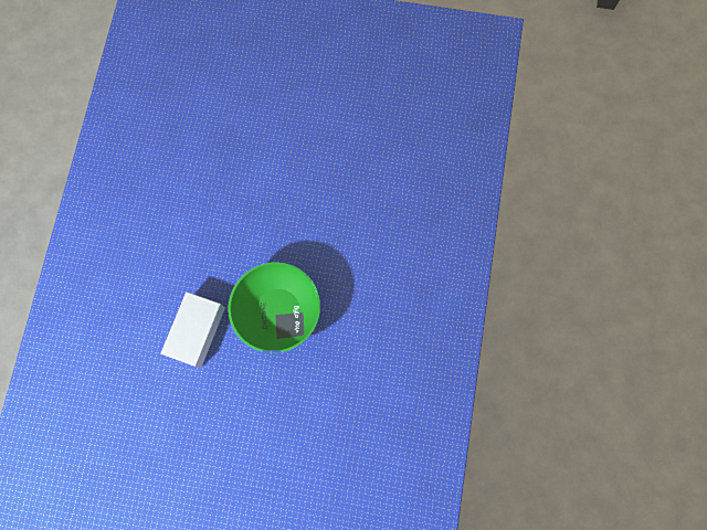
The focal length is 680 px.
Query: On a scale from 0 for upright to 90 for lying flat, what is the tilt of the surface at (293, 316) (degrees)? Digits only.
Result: 89
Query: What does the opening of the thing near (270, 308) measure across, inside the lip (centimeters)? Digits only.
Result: 15
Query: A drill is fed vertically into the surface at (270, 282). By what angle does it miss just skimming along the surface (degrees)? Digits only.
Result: 51
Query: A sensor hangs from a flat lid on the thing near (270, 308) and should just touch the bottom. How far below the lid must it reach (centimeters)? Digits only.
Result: 5
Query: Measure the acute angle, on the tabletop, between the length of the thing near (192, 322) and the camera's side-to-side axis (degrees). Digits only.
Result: 71
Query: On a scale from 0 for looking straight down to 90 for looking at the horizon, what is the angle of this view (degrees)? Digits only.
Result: 13
